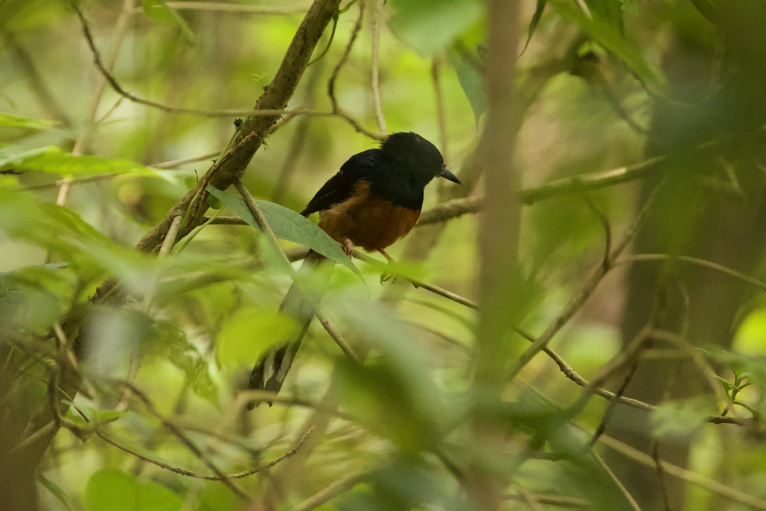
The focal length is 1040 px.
The surface at (23, 225) has a depth from the camera of 31.8 cm.
The bird at (357, 221) has a depth from the camera of 66.9 cm.
The surface at (576, 200) has a depth from the camera of 29.7 cm.
The surface at (387, 205) has a depth from the camera of 65.8 cm.
The surface at (396, 354) has a depth from the camera of 29.1 cm.
